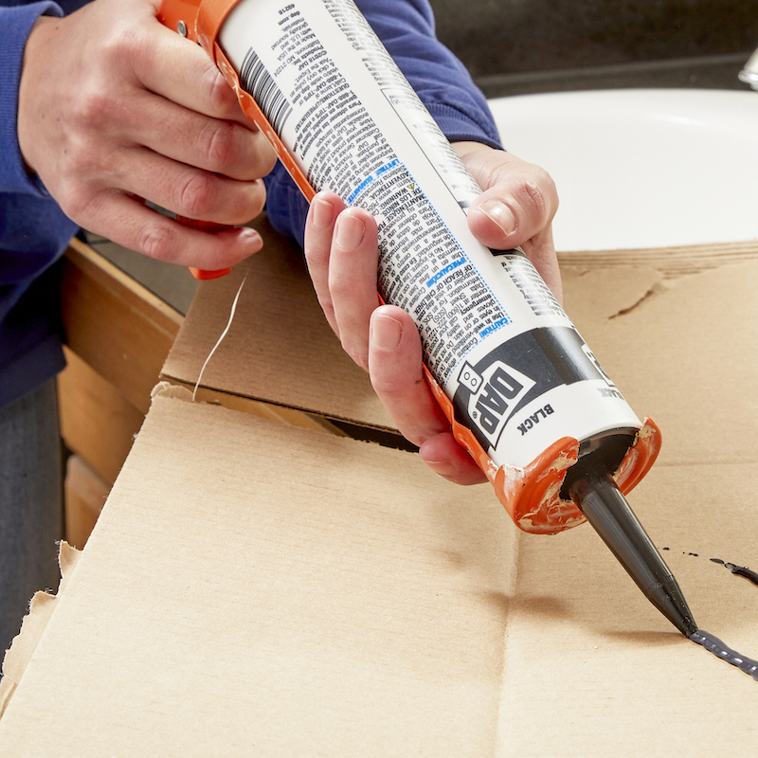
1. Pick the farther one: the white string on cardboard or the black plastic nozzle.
I think the white string on cardboard.
